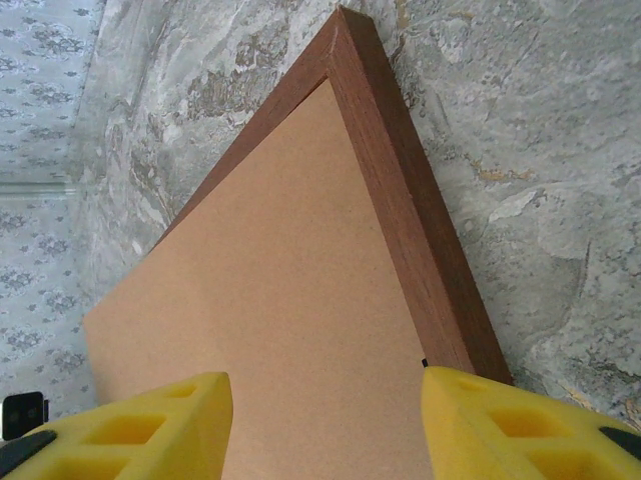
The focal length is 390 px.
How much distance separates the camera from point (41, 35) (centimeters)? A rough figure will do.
45

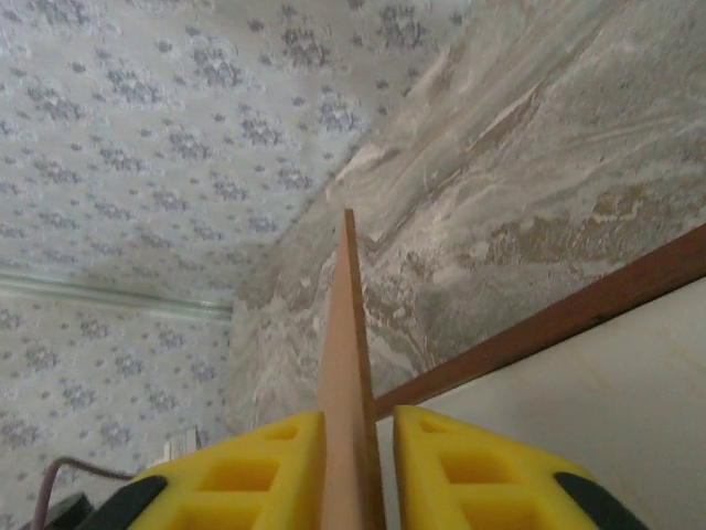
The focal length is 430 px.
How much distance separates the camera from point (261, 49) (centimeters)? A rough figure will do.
39

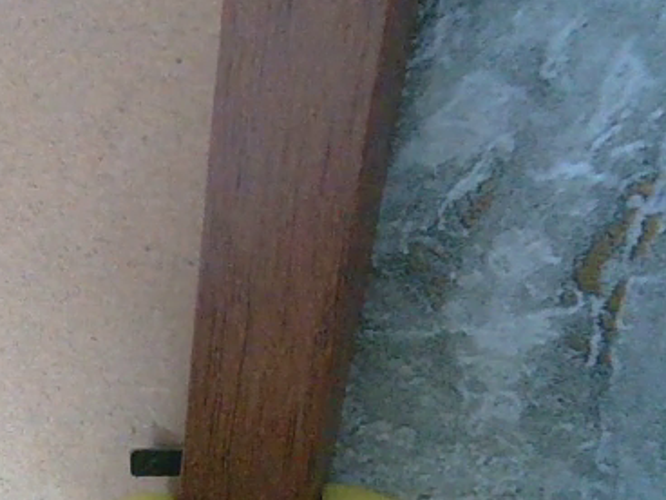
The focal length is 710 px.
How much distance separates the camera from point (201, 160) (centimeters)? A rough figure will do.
8

